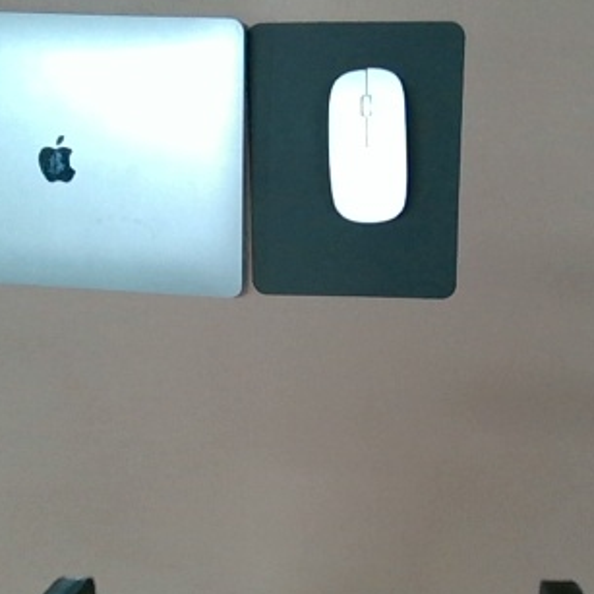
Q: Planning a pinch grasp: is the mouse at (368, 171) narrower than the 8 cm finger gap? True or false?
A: True.
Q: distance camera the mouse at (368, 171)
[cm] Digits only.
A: 57.1
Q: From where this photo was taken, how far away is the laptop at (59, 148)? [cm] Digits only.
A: 59.0
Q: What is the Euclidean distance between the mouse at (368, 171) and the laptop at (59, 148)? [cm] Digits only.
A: 24.6
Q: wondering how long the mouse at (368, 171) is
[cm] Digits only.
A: 11.5
